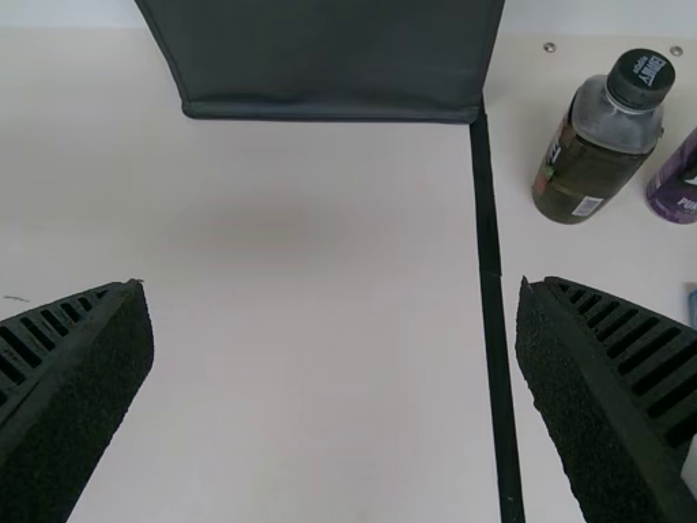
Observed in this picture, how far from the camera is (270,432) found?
0.421 metres

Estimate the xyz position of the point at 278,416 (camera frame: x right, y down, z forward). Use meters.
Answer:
(-0.055, 0.122, 0.426)

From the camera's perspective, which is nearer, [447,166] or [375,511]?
[375,511]

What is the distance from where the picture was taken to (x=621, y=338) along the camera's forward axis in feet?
0.285

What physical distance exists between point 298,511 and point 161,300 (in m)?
0.209

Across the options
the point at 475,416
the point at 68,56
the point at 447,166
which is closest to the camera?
the point at 475,416

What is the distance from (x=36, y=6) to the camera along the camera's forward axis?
1.913 feet

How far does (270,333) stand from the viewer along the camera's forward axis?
0.454m

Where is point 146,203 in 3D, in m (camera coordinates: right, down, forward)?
(-0.189, -0.054, 0.509)

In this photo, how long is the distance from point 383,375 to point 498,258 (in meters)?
0.148

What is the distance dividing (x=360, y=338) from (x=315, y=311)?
4.5cm

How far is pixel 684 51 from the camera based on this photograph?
569 millimetres

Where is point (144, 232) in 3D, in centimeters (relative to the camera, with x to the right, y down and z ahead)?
(-18.6, -2.7, 49.7)

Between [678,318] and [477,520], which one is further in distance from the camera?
[678,318]

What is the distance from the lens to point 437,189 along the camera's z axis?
0.505m

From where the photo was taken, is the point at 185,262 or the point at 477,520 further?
the point at 185,262

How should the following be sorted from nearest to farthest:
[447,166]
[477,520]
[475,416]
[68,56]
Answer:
[477,520]
[475,416]
[447,166]
[68,56]

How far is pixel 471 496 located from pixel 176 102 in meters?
0.463

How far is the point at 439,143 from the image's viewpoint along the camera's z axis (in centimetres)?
52.7

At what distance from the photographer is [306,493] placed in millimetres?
401

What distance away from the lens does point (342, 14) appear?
43.0 cm

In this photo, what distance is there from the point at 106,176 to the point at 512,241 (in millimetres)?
390

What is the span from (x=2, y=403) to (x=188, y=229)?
1.419 feet
